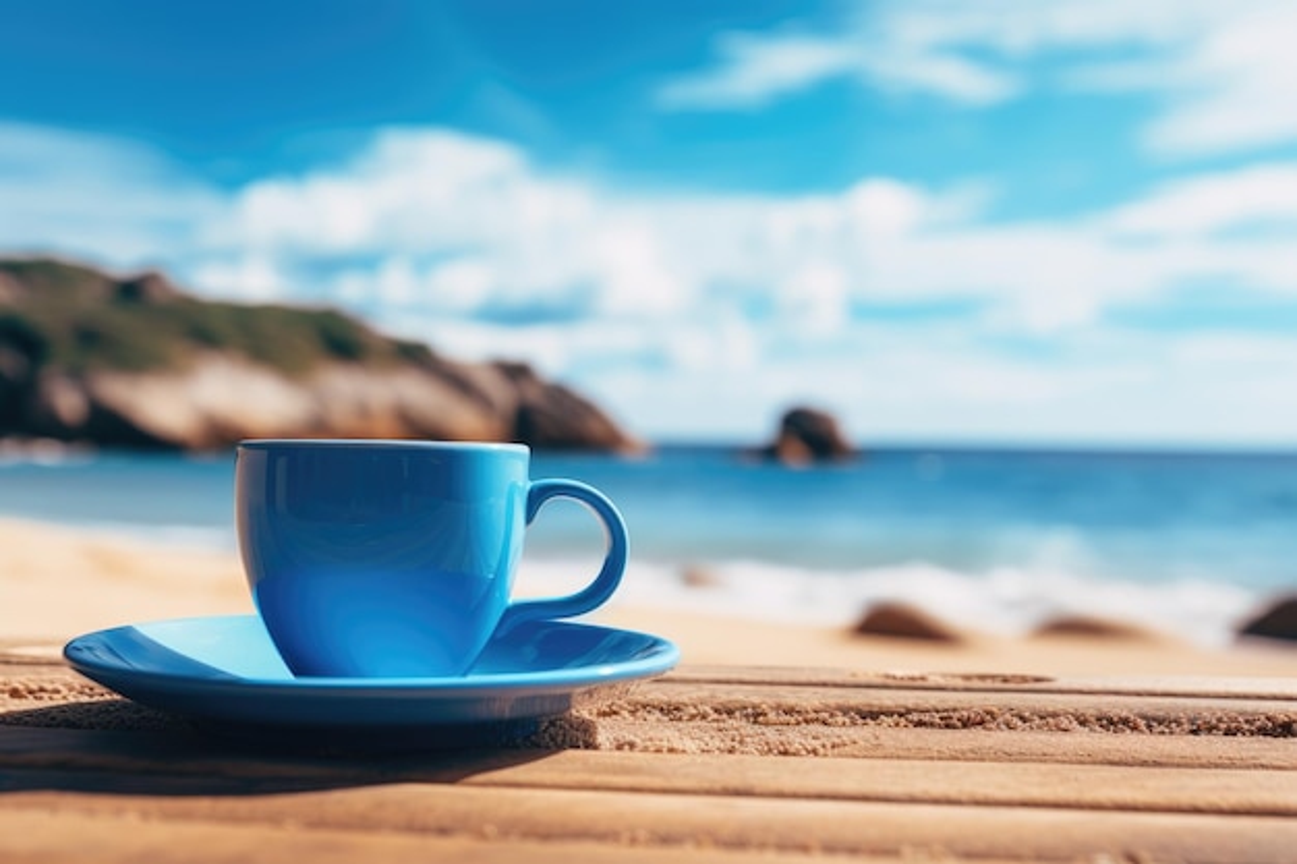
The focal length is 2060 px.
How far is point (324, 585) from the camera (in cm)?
55.2
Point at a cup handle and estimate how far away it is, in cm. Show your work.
Pixel: (610, 558)
Edge pixels: (556, 616), (593, 487)
Apparent span = sqrt((593 - 556)**2 + (616 - 487)**2) = 134 px
Actual span ~ 3.8 cm
Distance from the camera = focal length * actual span / apparent span = 2060 * 3.8 / 134 = 58.4 cm
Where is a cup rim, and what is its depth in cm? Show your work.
Pixel: (380, 444)
Edge pixels: (239, 442), (529, 448)
Apparent span = sqrt((529 - 239)**2 + (448 - 442)**2) = 290 px
Actual span ~ 7.7 cm
Distance from the camera = focal length * actual span / apparent span = 2060 * 7.7 / 290 = 54.7 cm
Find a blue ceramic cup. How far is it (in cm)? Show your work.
Pixel: (396, 552)
Edge pixels: (243, 552), (624, 552)
Apparent span = 624 - 243 = 381 px
Actual span ~ 10.3 cm
Distance from the camera = focal length * actual span / apparent span = 2060 * 10.3 / 381 = 55.7 cm
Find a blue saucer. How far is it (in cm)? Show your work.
Pixel: (355, 703)
Edge pixels: (69, 661), (666, 670)
Apparent span = sqrt((666 - 69)**2 + (670 - 661)**2) = 597 px
Actual span ~ 14.5 cm
Distance from the camera = focal length * actual span / apparent span = 2060 * 14.5 / 597 = 50.0 cm
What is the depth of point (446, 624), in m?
0.562
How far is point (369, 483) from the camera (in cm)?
54.7
